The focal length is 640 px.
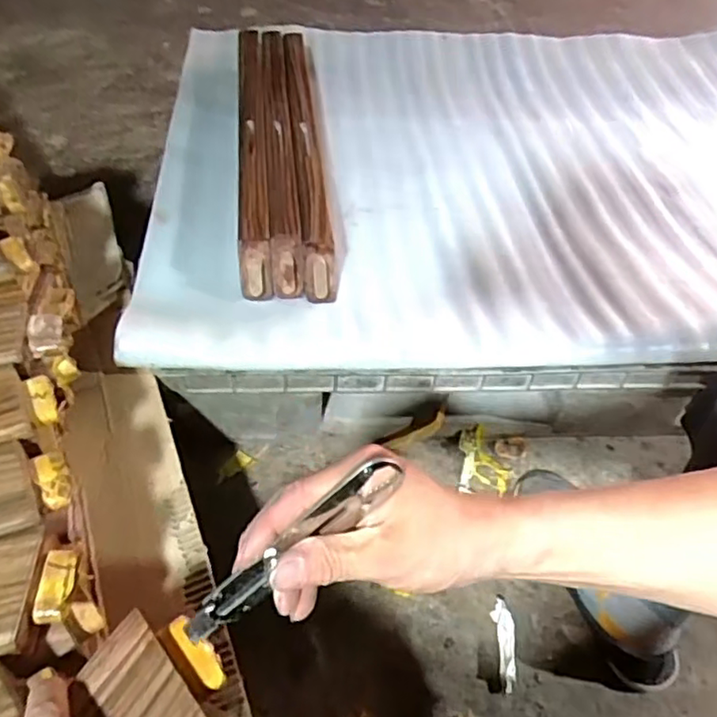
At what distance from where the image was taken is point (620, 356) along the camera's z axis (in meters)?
0.762

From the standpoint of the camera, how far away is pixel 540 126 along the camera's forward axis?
4.072 feet

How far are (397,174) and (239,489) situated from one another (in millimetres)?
583

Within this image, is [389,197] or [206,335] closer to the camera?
[206,335]

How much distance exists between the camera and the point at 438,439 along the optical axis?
89.5cm

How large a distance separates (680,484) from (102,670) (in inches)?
13.06

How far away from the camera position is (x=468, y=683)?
689mm

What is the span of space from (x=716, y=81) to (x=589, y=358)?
1035 millimetres

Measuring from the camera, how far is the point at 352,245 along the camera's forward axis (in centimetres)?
92.3

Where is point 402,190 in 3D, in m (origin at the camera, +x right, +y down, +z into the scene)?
(0.072, -0.276, 1.043)

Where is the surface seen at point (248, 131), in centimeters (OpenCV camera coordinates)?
(-17.2, -35.5, 99.6)

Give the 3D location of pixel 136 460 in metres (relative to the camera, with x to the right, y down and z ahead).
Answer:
(-0.229, 0.106, 0.654)

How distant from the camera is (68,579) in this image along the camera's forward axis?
0.431 metres

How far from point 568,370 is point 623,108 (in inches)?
32.94

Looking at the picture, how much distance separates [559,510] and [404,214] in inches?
28.16

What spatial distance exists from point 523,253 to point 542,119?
494mm

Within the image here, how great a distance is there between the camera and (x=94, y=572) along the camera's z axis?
0.581 metres

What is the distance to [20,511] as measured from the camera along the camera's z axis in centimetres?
45.1

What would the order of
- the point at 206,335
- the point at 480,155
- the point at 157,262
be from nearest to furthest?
the point at 206,335
the point at 157,262
the point at 480,155

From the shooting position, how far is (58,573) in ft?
1.425

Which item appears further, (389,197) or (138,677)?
(389,197)

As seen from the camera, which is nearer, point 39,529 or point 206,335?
point 39,529

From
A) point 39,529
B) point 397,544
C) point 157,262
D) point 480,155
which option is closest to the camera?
point 397,544
